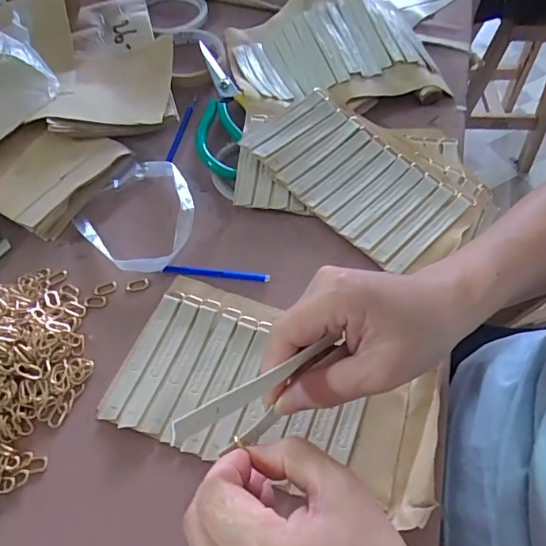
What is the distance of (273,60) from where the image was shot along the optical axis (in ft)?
1.697

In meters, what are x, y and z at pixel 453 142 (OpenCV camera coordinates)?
(0.176, -0.128, 0.459)

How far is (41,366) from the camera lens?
0.338 metres

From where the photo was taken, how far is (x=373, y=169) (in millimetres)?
435

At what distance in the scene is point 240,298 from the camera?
378mm

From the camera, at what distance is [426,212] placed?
1.352 ft

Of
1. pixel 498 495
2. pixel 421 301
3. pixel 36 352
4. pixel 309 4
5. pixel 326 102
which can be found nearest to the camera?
pixel 421 301

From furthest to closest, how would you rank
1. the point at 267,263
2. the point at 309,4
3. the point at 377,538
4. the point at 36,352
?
the point at 309,4
the point at 267,263
the point at 36,352
the point at 377,538

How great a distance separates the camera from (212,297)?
1.236 feet

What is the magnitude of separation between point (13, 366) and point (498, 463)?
334mm

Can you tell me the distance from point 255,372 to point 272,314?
4.8 centimetres

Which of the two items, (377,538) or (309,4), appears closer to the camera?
(377,538)

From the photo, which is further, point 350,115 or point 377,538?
point 350,115

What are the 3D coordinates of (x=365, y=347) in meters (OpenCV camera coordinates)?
(0.048, 0.039, 0.242)

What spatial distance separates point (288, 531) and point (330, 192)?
0.977 feet

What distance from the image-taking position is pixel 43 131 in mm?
441

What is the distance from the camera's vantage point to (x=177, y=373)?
34.4cm

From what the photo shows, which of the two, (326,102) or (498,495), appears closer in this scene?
(498,495)

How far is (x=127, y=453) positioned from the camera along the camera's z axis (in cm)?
31.9

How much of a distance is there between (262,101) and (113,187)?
168 millimetres

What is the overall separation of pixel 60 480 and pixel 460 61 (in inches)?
22.01

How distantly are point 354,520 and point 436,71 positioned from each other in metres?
0.463

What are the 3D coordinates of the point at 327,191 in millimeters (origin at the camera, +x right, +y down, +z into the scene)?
(49, -73, 421)
